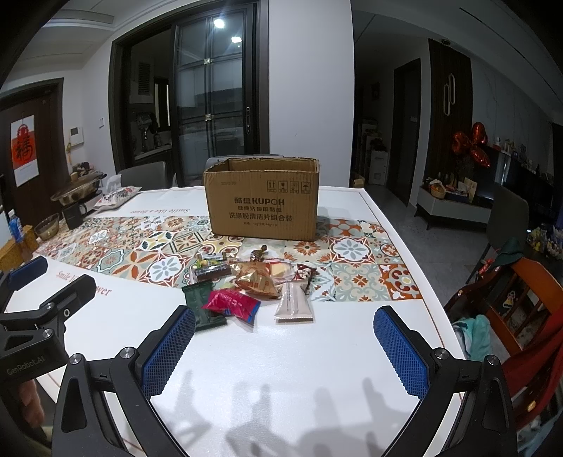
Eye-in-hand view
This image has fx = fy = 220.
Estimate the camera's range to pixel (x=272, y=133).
Around 1.398 m.
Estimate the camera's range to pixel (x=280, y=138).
Around 1.415 m.
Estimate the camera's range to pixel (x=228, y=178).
Around 0.402 m.
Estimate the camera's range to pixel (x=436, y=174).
Around 2.024 m.
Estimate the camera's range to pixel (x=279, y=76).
Around 1.168 m.
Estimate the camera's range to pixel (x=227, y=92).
Around 1.336 m.
